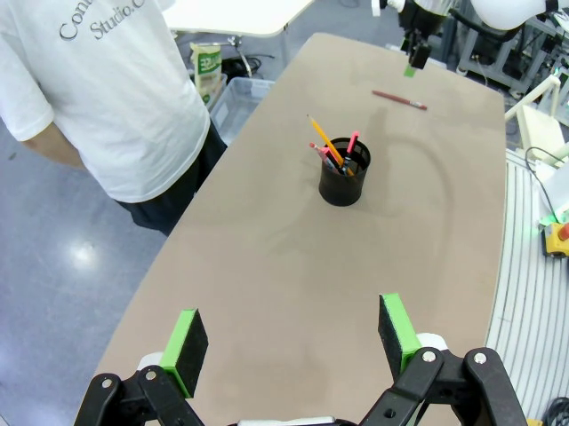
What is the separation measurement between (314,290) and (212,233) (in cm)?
20.8

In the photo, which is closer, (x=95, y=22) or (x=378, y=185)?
(x=95, y=22)

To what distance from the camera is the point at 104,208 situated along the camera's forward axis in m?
1.74

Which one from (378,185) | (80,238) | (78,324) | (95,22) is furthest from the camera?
(80,238)

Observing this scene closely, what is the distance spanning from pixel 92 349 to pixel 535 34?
3.63m

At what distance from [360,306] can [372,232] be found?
0.455 feet

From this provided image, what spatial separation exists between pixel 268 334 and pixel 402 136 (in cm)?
49.9

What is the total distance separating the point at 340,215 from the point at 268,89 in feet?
5.13

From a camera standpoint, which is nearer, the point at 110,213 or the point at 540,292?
the point at 540,292

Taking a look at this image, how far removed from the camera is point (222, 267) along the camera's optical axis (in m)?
0.55

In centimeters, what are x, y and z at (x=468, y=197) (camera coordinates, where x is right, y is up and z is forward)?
(37.7, 4.5, 59.2)

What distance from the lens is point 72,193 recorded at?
1.81 m

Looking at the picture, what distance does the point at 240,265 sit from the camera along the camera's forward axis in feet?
1.79

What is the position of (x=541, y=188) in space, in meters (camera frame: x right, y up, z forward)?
(0.765, 0.091, 0.742)

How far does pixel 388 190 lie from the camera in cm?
60.5

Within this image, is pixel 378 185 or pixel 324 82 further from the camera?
pixel 324 82

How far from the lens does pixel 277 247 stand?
1.837ft

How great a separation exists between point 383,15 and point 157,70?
2900mm

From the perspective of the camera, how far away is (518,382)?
20.56 inches

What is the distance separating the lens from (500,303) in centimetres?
61.2

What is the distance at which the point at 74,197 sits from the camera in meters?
1.79

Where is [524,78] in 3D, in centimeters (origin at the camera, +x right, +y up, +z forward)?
(187.3, 110.4, 185.6)

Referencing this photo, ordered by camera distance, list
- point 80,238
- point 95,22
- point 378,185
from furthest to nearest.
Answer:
1. point 80,238
2. point 378,185
3. point 95,22
